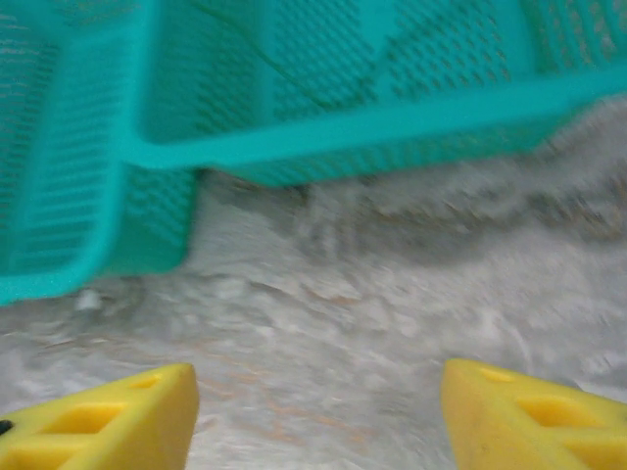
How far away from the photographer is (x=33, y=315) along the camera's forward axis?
32.7cm

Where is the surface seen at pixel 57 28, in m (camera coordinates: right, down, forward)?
(-0.283, -0.227, 0.416)

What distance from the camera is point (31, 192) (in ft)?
1.22

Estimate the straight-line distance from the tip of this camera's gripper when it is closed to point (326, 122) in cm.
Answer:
10.5

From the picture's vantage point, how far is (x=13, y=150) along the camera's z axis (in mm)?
369

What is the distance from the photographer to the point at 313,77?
0.30 m

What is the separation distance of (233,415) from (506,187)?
0.23 meters

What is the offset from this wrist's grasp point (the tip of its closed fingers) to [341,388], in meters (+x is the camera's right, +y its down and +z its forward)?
(0.015, 0.057, 0.136)

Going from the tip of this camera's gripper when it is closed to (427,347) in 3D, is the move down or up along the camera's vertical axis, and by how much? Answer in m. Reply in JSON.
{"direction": "down", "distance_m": 0.030}

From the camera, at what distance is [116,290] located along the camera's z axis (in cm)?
30.7

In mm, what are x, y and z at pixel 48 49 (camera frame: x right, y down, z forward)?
(-289, -202, 412)

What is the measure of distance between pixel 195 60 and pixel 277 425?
0.24 m

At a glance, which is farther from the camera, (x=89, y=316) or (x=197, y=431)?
(x=89, y=316)

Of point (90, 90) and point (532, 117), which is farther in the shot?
point (90, 90)

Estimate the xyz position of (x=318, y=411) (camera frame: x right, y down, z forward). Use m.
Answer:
(0.002, 0.106, 0.229)

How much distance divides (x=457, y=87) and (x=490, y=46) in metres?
0.04

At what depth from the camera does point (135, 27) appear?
0.22 m

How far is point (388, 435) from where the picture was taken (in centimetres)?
21.3

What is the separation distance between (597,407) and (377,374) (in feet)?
0.55

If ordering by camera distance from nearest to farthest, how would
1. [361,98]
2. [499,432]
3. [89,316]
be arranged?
[499,432] → [361,98] → [89,316]

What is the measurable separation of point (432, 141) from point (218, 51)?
17.2 cm

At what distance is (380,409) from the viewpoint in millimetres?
219

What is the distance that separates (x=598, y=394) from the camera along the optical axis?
0.19 metres

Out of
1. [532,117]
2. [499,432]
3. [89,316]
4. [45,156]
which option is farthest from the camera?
[45,156]

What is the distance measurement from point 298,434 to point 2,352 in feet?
0.91

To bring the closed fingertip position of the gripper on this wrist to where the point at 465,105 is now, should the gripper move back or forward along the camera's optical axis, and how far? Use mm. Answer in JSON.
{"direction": "forward", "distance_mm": 51}

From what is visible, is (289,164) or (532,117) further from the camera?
(289,164)
